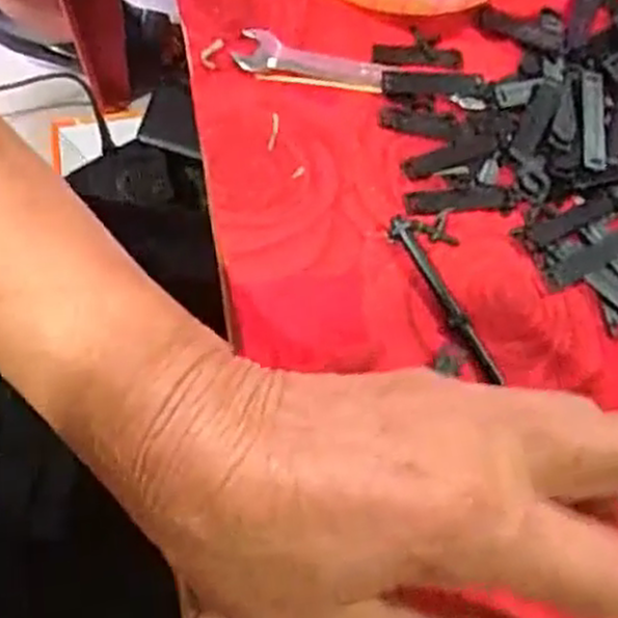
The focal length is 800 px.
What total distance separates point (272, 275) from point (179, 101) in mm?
421

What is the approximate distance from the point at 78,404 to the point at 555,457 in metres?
0.124

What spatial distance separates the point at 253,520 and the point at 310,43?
240 millimetres

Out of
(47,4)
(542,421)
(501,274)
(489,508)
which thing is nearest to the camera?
(489,508)

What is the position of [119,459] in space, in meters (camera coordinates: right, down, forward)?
(-0.050, 0.039, 0.213)

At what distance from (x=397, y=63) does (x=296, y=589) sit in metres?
0.246

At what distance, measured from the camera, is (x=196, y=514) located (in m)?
0.207

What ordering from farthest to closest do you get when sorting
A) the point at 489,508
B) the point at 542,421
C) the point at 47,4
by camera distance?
the point at 47,4 > the point at 542,421 > the point at 489,508

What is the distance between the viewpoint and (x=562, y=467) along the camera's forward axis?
21.6 centimetres

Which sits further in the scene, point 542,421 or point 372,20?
point 372,20

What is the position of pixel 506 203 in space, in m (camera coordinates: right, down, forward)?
(0.084, -0.046, 0.350)

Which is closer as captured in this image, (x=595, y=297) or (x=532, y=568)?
(x=532, y=568)

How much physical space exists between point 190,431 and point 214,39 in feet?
0.687

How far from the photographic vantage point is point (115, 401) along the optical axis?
211mm

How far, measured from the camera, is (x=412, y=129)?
356 millimetres

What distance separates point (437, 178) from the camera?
1.144 feet

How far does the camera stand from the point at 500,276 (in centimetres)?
34.0

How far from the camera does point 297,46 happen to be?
36.5cm

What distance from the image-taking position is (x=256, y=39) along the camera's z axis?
36.1cm

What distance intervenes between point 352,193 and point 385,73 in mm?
62

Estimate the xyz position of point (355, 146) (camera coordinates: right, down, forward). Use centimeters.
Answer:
(2.0, -7.1, 34.9)

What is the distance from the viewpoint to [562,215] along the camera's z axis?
350mm

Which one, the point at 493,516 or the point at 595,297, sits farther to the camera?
the point at 595,297
